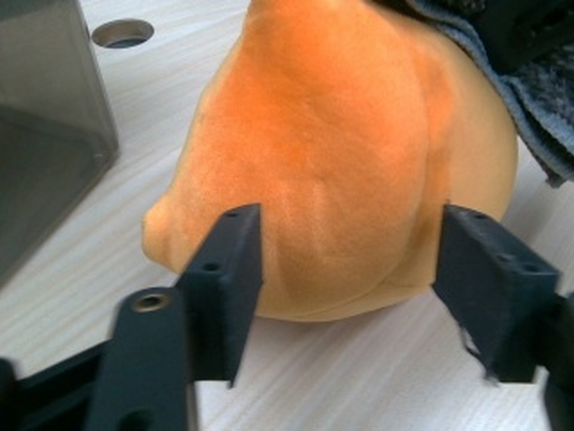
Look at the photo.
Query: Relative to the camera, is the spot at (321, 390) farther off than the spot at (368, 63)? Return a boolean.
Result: True
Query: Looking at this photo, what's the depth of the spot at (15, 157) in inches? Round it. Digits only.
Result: 7
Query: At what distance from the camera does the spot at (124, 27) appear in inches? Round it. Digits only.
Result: 14
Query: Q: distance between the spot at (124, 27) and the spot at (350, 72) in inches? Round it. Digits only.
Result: 12
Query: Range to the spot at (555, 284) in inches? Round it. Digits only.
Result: 3
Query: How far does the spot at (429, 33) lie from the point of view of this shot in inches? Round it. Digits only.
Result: 5
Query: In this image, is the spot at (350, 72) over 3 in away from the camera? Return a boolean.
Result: True
